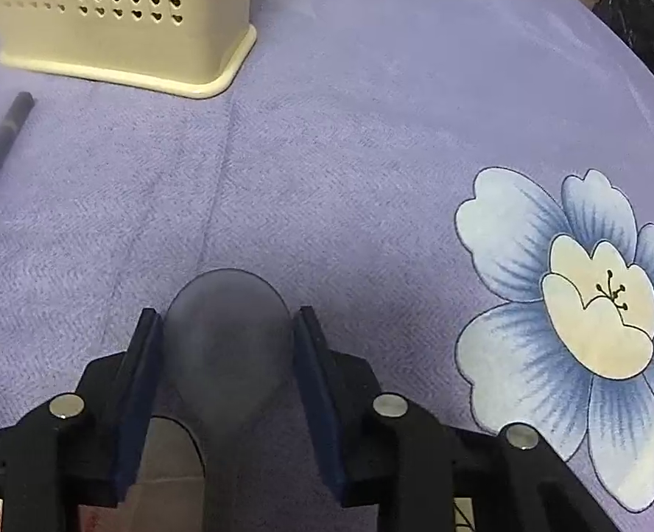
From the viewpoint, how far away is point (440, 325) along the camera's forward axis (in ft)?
0.462

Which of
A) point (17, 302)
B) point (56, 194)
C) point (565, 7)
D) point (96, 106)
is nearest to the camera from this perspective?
point (17, 302)

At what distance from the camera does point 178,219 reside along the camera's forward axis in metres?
0.145

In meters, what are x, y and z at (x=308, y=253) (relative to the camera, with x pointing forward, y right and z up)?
(0.146, -0.006, 0.004)

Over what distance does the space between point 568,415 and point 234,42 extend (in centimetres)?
19.8

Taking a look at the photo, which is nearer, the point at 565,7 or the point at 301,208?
the point at 301,208

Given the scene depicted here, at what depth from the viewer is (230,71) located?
0.180m

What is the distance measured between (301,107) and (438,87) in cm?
7.0

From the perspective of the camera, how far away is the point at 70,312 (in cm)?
12.2

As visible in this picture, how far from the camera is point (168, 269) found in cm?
13.5

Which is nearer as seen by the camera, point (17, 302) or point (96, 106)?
point (17, 302)

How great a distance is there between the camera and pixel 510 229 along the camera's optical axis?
0.163 m

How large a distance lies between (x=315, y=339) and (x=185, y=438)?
4.5cm

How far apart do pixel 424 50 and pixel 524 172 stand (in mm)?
85

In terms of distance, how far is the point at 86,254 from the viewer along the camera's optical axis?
13.2cm

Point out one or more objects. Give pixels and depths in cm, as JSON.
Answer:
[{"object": "translucent grey spoon", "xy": [227, 364], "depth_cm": 12.4}]

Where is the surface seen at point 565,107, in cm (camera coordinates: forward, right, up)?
(20.8, 13.2, 7.7)

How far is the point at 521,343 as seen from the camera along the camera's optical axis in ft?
0.463
